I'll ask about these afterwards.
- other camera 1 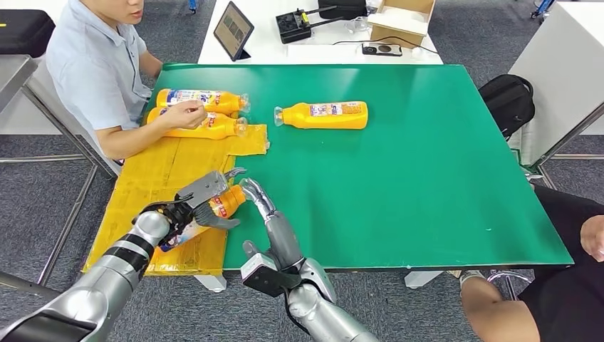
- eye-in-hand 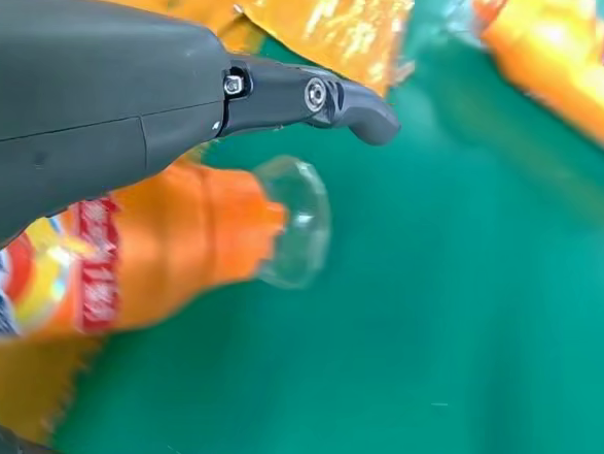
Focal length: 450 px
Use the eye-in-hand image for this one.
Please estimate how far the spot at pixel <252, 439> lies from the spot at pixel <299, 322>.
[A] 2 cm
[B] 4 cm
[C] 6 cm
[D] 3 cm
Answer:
[C] 6 cm
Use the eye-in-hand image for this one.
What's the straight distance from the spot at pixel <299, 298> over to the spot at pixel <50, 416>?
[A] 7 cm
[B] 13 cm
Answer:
[B] 13 cm
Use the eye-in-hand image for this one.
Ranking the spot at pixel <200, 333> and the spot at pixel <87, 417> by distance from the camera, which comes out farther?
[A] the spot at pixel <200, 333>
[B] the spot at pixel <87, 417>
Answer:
[A] the spot at pixel <200, 333>
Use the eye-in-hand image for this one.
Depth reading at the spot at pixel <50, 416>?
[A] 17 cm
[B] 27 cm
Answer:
[A] 17 cm
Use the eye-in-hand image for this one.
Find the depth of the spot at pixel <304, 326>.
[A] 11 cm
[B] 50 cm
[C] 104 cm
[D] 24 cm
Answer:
[D] 24 cm
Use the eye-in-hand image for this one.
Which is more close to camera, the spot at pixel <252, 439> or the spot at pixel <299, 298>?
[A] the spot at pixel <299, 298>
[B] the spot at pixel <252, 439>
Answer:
[B] the spot at pixel <252, 439>
